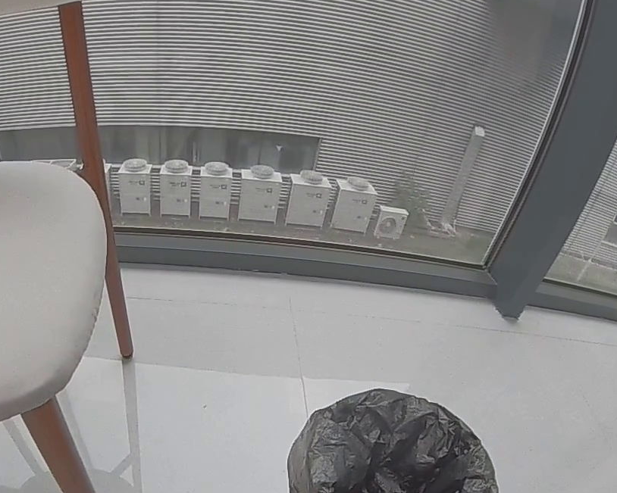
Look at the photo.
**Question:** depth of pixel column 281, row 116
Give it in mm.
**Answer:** About 871 mm.

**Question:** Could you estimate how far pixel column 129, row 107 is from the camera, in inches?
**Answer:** About 31.2 in.

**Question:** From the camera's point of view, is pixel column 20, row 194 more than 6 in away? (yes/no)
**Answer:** Yes.

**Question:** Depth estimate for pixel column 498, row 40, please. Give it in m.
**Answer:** About 0.861 m.

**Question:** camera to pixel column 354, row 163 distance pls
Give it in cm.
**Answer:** About 96.1 cm.

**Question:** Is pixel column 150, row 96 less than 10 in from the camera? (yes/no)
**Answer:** No.

